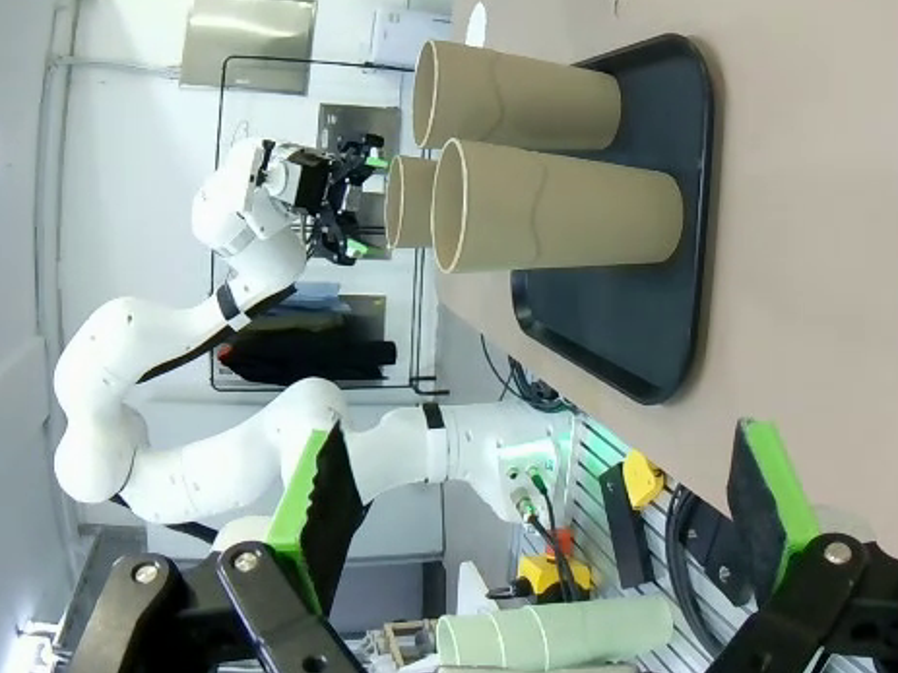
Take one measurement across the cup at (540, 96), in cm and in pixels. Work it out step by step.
Actual size ≈ 16.5 cm
Edge pixels: (413, 93), (619, 98)
Apparent size = √((619 − 413)² + (98 − 93)²) = 206 px
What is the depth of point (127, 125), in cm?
376.0
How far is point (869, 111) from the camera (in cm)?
32.0
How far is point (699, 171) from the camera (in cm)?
44.2
